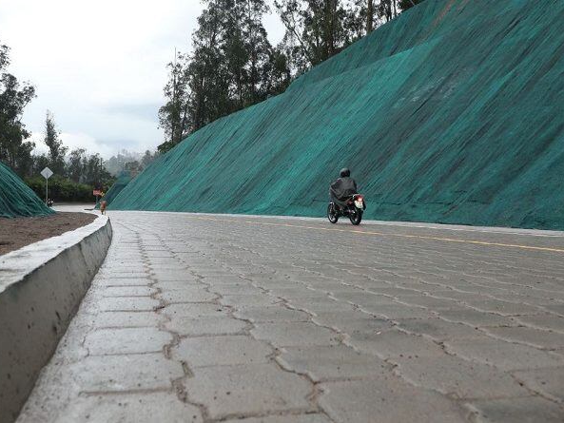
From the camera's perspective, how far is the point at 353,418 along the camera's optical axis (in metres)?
2.00

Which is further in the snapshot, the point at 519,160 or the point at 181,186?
the point at 181,186

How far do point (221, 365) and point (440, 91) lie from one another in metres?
22.4

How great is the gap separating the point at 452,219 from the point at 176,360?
15.4m

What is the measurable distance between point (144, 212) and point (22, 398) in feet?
108

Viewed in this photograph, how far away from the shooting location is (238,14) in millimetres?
66637

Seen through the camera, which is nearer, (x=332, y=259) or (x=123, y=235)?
(x=332, y=259)

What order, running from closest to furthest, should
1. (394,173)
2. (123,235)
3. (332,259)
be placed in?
1. (332,259)
2. (123,235)
3. (394,173)

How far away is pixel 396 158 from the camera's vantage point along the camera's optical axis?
22126 mm

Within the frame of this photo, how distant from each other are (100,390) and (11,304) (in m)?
0.47

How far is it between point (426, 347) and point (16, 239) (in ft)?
17.1

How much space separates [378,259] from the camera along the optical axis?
7.25m

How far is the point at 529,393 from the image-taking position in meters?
2.28

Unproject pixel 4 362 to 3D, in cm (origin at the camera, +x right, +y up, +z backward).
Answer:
(-91, -50, -190)

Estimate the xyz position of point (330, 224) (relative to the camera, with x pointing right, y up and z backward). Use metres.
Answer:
(1.37, -0.38, -16.39)

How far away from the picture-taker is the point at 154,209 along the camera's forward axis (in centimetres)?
4334

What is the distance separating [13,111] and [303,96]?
156 ft

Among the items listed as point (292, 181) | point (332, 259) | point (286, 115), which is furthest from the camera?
point (286, 115)

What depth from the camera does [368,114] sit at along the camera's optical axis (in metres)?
27.1

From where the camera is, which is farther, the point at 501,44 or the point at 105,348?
the point at 501,44

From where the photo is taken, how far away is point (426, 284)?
508 cm

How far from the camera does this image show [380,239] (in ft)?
35.1

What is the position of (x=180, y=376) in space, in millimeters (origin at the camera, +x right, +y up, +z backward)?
(-423, -688, -2410)
